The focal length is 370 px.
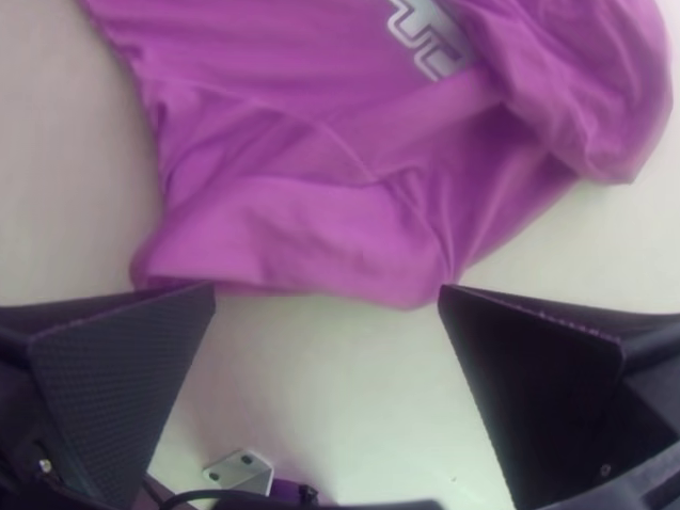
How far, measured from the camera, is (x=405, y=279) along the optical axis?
162mm

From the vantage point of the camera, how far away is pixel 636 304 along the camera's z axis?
0.20m

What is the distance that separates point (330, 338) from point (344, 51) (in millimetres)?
153

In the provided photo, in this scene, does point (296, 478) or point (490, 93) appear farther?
point (296, 478)

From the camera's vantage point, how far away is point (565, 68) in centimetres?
13.6

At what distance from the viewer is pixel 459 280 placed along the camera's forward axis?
192mm

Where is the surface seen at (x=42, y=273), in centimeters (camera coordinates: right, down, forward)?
(-20.9, 2.3, 19.7)

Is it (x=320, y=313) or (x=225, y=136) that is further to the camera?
(x=320, y=313)

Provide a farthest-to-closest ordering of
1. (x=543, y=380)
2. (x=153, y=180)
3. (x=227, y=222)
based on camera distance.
(x=153, y=180), (x=227, y=222), (x=543, y=380)

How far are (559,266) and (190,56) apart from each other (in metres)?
0.24

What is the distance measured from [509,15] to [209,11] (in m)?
0.16

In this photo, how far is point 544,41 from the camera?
13.7 centimetres

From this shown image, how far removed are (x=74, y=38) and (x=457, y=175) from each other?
0.25 m

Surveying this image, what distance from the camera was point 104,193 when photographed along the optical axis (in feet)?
0.60

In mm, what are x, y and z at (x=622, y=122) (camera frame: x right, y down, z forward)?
(143, -59, 134)

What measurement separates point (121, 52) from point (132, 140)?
5.4cm

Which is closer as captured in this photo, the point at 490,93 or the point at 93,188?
the point at 490,93

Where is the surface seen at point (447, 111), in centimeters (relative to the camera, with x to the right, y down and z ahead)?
(4.8, -6.2, 14.8)

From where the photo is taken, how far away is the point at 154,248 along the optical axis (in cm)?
12.0

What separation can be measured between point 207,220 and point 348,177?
0.205ft

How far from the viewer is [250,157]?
15.5cm

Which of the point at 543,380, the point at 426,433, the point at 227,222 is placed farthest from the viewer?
the point at 426,433

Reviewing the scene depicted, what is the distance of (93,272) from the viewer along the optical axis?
0.638ft
